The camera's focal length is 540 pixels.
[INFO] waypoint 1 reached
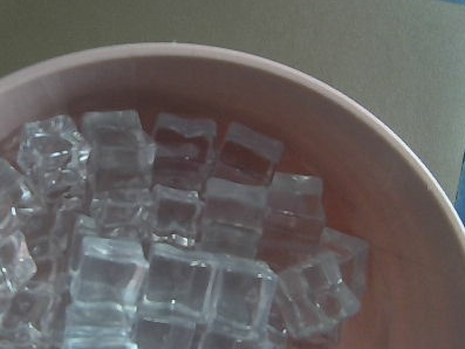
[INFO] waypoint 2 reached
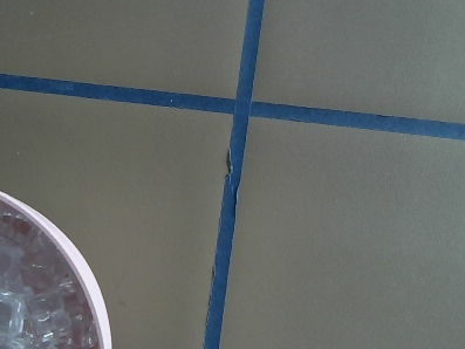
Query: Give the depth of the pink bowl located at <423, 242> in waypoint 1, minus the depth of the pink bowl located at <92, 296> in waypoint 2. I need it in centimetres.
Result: -8.7 cm.
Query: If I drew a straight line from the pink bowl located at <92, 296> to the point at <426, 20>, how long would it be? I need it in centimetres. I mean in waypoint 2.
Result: 26.7 cm.
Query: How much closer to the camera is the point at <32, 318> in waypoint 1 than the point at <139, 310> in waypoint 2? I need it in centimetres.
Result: 16.9 cm.
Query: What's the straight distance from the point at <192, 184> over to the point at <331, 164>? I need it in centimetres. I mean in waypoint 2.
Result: 9.1 cm.
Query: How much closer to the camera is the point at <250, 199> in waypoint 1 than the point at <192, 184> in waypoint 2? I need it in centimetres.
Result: 15.9 cm.
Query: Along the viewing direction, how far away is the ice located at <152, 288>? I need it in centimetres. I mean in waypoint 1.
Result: 19.2 cm.
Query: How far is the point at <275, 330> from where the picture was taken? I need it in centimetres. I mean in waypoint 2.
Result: 35.7 cm.
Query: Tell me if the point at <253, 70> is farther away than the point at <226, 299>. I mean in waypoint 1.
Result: Nope.
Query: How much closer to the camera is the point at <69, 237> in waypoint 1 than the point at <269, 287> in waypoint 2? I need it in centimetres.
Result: 16.6 cm.
